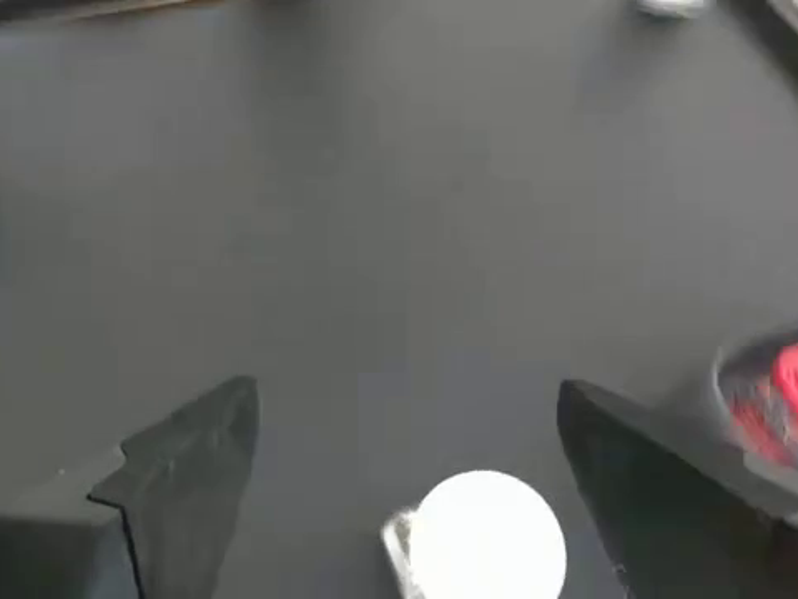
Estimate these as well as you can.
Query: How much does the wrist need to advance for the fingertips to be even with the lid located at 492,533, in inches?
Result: 1.1 inches.
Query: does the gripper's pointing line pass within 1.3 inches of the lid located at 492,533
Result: No.
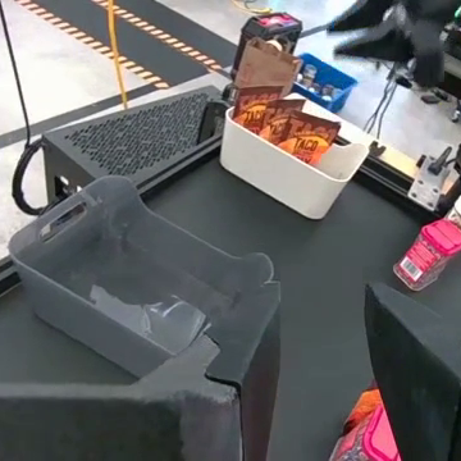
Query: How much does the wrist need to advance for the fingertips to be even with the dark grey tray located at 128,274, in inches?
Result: 11.9 inches.
